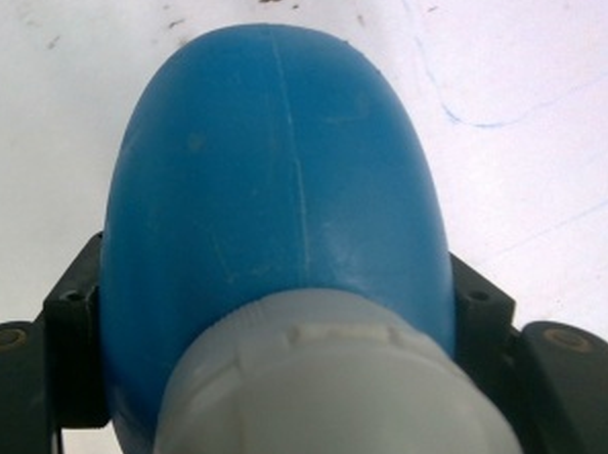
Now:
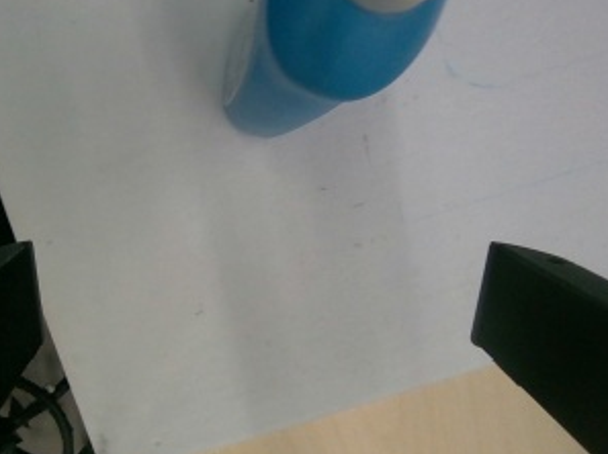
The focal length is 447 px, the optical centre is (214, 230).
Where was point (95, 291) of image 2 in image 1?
hidden
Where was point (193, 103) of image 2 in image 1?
hidden
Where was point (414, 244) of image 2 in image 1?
hidden
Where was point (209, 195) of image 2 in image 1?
hidden
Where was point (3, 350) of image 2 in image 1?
on the gripper
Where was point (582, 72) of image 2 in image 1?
out of view
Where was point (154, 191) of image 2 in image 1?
hidden
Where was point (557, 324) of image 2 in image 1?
on the gripper
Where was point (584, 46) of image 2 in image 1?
out of view
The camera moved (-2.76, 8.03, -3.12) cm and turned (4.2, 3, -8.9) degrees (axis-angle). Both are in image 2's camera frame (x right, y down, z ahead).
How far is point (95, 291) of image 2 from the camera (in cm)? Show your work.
Match in image 1: hidden, so can't triangulate
Depth: about 29.6 cm
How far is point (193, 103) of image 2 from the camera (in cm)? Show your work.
Match in image 1: hidden, so can't triangulate
Depth: about 28.2 cm
